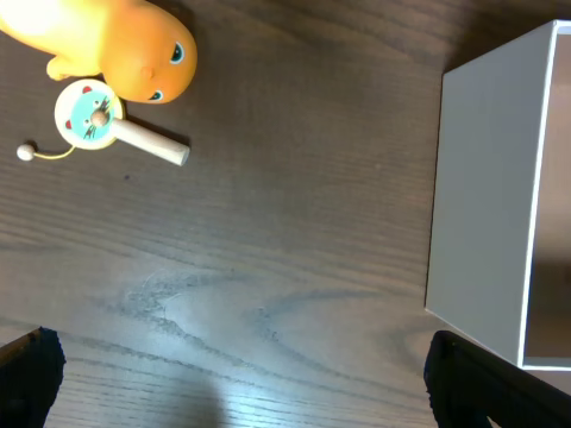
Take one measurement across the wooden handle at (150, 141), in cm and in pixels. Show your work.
Real size ≈ 5.9 cm
Opposite edges: (111, 124), (187, 158)
Apparent size = √((187 − 111)² + (158 − 124)²) = 83 px
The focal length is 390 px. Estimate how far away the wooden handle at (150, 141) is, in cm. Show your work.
Depth = focal length × real size ÷ apparent size = 390 × 5.9 ÷ 83 = 27.7 cm
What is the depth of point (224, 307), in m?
0.303
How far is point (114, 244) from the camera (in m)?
0.296
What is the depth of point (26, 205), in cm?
29.1
